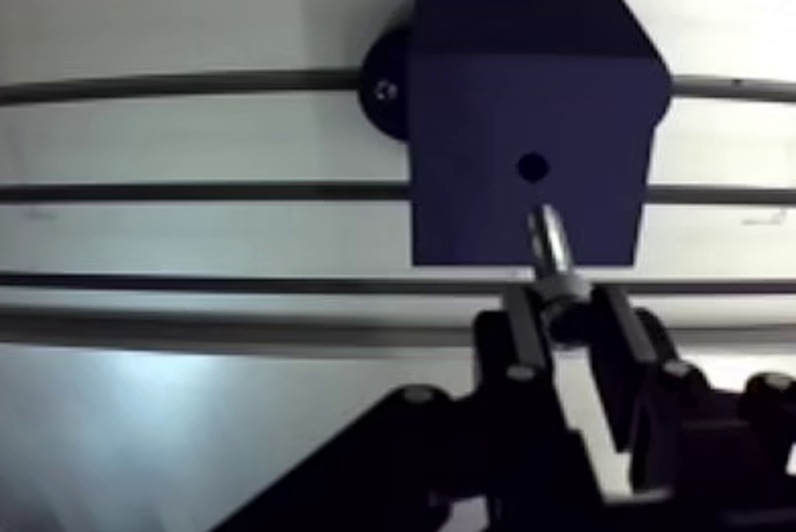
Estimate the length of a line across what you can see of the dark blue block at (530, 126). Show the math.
Real size ≈ 7.3 cm
Edge pixels: (410, 126), (654, 126)
Size in pixels = 654 − 410 = 244 px
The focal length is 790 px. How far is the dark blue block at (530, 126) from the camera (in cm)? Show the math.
Distance = focal length × real size / size in pixels = 790 × 7.3 / 244 = 23.6 cm
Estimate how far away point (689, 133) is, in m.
0.303
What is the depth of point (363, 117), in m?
0.305
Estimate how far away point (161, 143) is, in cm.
31.3
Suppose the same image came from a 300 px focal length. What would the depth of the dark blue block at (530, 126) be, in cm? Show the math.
Distance = focal length × real size / size in pixels = 300 × 7.3 / 244 = 9.0 cm
